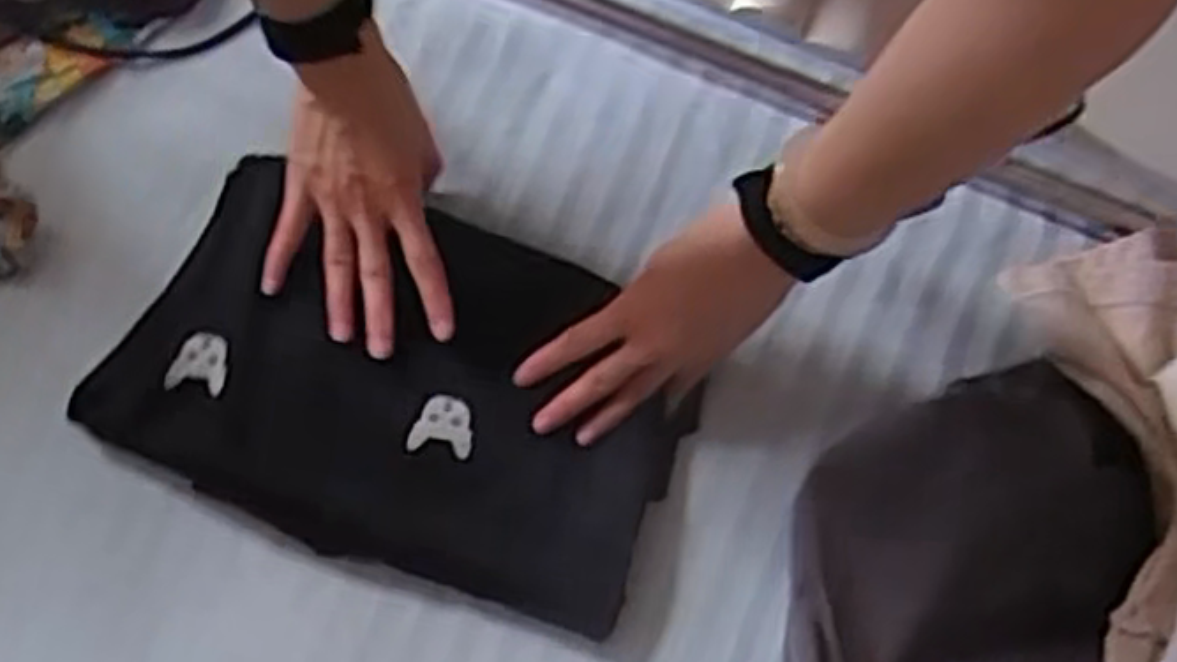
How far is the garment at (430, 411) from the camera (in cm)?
71.6
